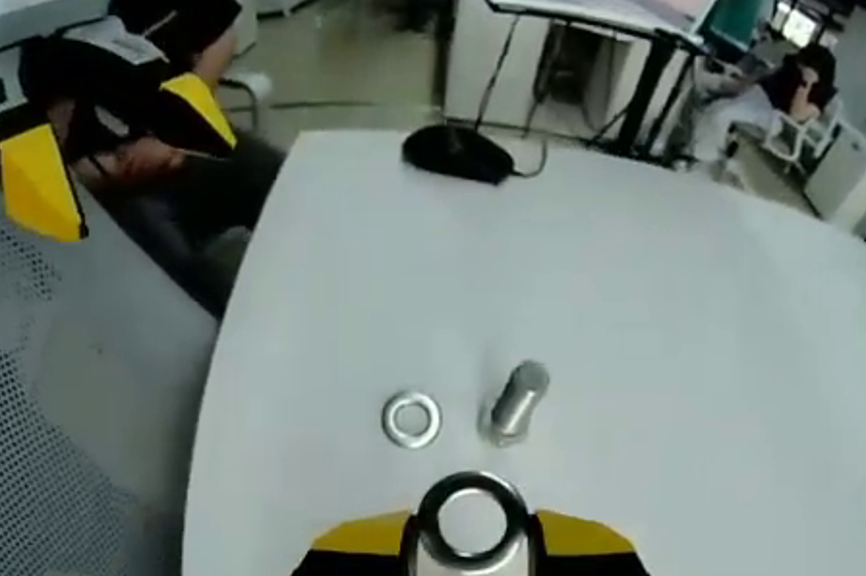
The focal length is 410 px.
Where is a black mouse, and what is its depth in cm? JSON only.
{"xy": [457, 153], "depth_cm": 36.7}
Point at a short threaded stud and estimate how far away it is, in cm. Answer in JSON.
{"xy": [515, 399], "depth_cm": 20.4}
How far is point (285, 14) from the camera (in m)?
3.03
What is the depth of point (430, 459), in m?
0.23
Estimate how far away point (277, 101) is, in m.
1.98
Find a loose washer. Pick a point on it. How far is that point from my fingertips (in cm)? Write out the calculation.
Where the fingertips would meet: pixel (492, 499), depth: about 12.8 cm
Loose washer: pixel (412, 420), depth: about 24.6 cm
Forward = object depth - fingertip depth = 24.6 - 12.8 = 11.8 cm
Right of the fingertips: about -3.9 cm
Down from the fingertips: about -0.1 cm
Straight-line distance = sqrt(forward^2 + right^2 + down^2) = sqrt(11.8^2 + (-3.9)^2 + (-0.1)^2) = 12.4 cm
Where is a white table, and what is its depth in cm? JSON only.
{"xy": [721, 354], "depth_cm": 30.8}
